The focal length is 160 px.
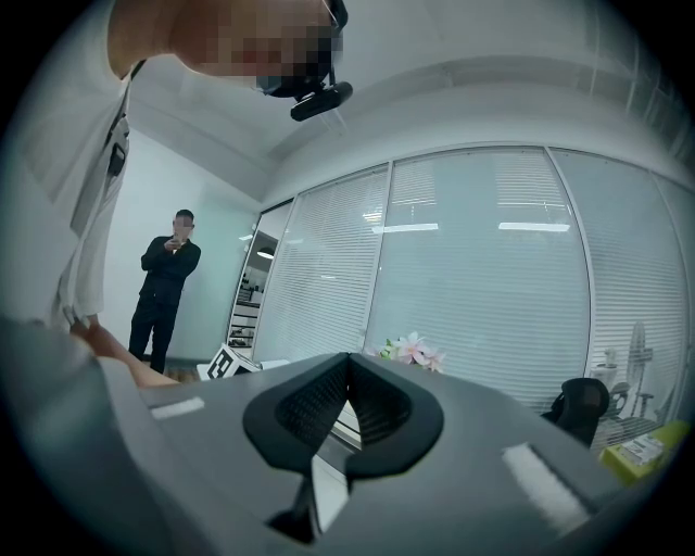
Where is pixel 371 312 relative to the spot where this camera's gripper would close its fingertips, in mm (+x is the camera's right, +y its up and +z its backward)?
(134, -148, -749)

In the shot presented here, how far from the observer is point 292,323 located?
117.9 centimetres

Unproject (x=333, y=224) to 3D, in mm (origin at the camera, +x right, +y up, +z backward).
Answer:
(-110, 391, -1237)

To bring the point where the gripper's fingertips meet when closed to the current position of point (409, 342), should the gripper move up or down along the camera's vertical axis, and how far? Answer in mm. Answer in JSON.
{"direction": "down", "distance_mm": 93}

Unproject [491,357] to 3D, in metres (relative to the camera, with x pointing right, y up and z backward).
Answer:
(0.577, -0.336, -0.492)

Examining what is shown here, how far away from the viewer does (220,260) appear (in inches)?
73.28

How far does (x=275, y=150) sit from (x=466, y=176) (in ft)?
9.553

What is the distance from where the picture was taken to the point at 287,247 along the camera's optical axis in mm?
1525

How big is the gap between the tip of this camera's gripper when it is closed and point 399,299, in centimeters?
73.9

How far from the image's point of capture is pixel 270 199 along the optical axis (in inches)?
83.43

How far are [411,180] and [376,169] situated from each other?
0.358 meters

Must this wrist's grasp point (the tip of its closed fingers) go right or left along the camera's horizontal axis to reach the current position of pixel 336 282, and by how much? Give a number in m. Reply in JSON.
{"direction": "left", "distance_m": 0.071}

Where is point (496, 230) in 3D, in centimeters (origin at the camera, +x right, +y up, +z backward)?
(69.9, 20.6, -60.1)

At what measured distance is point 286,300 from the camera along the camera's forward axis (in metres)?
1.297

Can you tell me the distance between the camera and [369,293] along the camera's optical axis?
0.890 m

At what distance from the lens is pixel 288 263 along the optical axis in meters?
1.427

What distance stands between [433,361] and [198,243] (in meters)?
2.514

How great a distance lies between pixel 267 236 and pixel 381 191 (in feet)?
8.091

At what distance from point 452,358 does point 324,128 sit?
2.839 m

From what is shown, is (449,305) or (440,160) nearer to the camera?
(449,305)

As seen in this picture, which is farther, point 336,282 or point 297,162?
point 297,162

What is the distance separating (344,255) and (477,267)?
76.1 cm

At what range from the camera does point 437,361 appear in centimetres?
30.3

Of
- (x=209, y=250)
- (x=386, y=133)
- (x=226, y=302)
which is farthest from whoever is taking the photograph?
(x=226, y=302)

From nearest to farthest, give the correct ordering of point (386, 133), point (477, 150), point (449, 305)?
point (449, 305) → point (477, 150) → point (386, 133)

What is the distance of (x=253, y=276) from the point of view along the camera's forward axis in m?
2.868

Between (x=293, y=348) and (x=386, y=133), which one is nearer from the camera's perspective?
(x=293, y=348)
